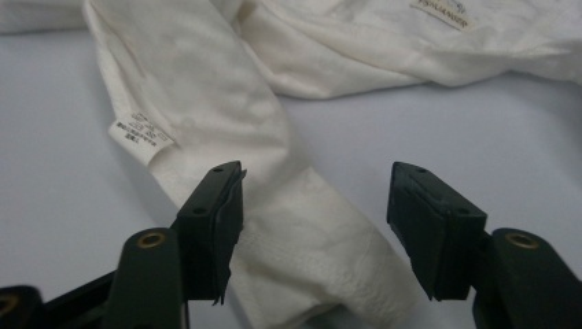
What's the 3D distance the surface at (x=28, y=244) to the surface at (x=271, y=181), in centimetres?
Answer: 10.1cm
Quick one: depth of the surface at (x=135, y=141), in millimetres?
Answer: 118mm
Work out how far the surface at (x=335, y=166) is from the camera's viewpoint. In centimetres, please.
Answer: 13.3cm
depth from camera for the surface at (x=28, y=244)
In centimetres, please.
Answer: 11.7cm
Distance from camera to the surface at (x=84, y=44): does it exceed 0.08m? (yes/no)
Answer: Yes
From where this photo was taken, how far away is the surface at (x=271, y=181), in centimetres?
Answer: 10.7cm
